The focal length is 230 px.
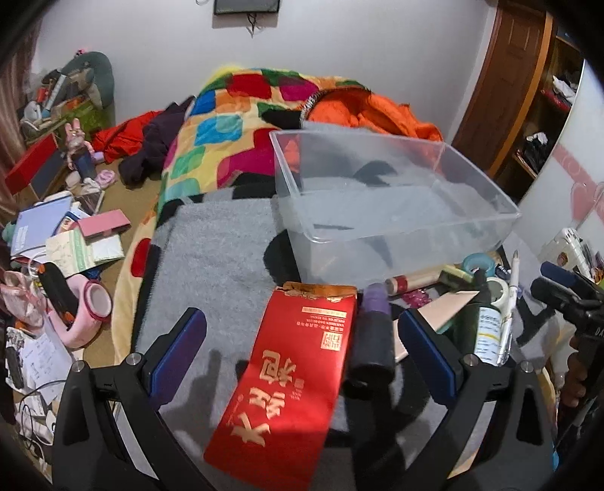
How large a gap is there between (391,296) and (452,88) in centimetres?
244.3

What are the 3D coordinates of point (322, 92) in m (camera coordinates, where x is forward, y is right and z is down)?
(0.496, 0.050, -0.384)

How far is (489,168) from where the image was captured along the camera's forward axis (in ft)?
5.025

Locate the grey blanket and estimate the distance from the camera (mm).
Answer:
[219, 264], 188 mm

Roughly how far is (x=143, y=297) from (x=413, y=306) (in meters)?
0.235

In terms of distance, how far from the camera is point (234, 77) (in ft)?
2.011

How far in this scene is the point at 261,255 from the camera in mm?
200

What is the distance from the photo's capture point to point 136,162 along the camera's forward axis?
58.4 cm

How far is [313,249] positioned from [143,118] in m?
1.100

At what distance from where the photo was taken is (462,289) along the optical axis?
0.166m

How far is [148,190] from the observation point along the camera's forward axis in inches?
24.19

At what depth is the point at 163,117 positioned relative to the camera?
2.232 ft

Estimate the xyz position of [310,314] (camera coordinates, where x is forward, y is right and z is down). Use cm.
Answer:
(13.2, 0.5, 4.1)

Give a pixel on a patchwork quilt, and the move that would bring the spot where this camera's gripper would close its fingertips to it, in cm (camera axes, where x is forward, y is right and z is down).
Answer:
(227, 125), offset (40.3, -19.9, -34.9)

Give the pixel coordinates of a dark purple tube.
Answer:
(372,340)

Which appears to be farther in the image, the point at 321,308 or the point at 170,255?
the point at 170,255

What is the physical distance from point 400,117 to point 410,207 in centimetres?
30.6

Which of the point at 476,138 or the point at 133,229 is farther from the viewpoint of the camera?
the point at 476,138

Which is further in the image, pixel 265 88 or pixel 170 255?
pixel 265 88

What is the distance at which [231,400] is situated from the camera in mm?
101

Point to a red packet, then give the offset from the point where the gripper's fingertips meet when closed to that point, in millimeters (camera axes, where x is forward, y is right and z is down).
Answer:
(291, 382), offset (-23, -6, 39)
